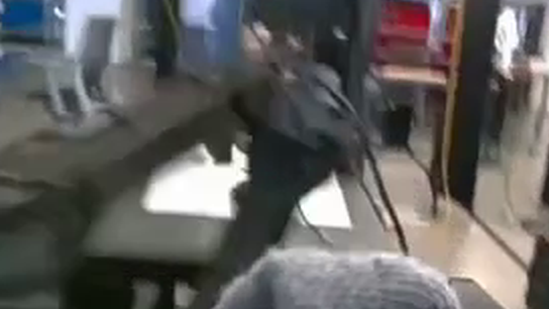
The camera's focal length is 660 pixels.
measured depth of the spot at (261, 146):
48 cm
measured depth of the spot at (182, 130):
40 cm
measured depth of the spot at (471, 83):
399 cm
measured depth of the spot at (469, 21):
395 cm
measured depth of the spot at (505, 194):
440 cm
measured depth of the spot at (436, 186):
421 cm
